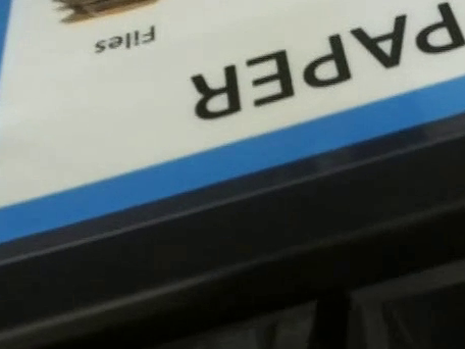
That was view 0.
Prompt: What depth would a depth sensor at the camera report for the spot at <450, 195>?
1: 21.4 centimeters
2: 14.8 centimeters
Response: 2

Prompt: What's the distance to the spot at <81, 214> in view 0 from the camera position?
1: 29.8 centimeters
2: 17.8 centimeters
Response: 2

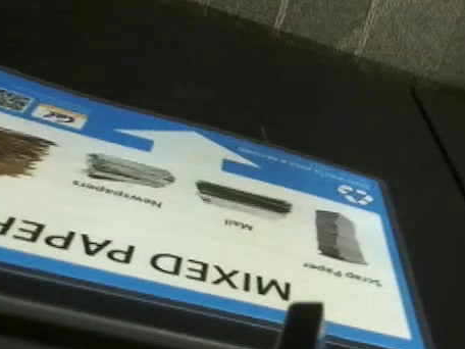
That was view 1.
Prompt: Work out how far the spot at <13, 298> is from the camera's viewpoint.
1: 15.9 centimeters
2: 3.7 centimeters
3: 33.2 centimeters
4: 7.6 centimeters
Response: 3

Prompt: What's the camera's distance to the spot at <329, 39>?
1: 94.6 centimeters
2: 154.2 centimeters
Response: 1

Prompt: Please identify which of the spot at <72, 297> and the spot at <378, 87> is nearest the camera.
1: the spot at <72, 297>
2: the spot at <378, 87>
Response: 1

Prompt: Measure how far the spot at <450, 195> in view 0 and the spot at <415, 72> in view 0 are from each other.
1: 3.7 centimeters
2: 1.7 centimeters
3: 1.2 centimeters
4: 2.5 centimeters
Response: 1

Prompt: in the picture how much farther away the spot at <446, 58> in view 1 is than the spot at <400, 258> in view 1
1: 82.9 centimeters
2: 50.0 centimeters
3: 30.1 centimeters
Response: 2

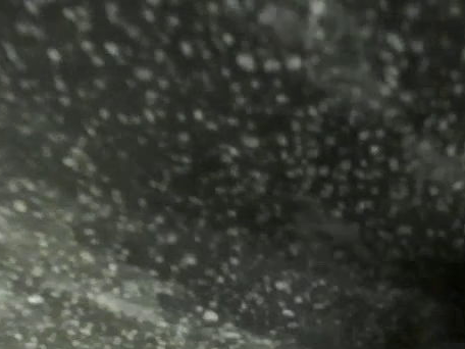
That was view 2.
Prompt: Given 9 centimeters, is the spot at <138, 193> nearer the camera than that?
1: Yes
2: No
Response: 2

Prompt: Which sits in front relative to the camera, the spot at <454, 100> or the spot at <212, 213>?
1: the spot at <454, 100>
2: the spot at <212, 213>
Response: 1

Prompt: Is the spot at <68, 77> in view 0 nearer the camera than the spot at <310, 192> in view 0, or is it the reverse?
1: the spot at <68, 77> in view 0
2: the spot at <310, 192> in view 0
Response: 2

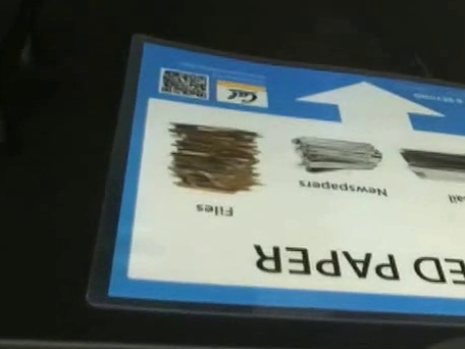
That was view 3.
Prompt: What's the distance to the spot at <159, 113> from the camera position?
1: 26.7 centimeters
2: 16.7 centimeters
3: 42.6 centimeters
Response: 3

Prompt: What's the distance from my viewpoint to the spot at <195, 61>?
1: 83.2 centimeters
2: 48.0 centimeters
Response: 2

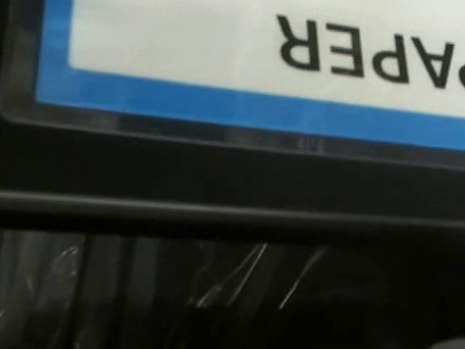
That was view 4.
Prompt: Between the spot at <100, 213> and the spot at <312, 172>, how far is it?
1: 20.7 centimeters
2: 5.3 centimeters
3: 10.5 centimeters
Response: 2

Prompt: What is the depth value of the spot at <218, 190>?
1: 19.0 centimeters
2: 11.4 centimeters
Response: 1

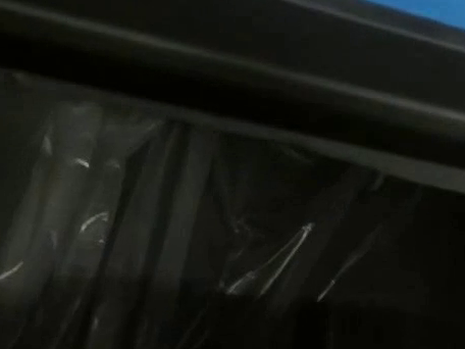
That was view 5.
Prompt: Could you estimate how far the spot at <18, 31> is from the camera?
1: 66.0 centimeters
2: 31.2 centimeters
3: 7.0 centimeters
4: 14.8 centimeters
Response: 4

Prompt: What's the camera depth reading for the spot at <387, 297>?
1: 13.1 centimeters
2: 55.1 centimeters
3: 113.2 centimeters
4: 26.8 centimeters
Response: 2

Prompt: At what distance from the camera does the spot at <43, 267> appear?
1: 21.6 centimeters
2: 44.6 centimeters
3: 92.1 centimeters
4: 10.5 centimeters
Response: 2

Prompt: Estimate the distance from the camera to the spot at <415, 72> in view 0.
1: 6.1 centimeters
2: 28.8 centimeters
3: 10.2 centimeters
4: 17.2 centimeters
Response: 4

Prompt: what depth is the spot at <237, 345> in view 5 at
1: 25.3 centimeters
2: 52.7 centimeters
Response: 2

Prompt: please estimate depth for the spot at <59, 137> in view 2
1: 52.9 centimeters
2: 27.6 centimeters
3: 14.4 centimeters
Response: 3

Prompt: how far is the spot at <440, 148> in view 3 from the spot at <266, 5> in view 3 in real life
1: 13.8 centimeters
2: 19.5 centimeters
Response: 2

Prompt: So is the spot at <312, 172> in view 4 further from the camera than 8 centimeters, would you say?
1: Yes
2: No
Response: 1

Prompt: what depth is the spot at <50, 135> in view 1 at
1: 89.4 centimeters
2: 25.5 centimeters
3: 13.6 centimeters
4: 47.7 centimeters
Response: 4

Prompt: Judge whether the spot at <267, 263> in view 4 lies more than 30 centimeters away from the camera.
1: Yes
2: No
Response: 1

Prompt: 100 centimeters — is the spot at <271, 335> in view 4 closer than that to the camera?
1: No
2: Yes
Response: 2

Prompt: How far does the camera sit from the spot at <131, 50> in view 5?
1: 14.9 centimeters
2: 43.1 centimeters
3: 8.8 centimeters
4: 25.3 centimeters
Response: 1

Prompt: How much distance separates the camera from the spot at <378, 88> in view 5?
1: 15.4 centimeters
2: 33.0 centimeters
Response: 1

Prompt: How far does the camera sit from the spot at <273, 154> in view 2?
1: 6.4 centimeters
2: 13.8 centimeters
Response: 2

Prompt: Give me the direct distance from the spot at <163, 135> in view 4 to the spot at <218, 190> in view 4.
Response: 1.9 centimeters.

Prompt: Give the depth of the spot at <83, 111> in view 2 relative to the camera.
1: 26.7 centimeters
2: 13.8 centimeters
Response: 2

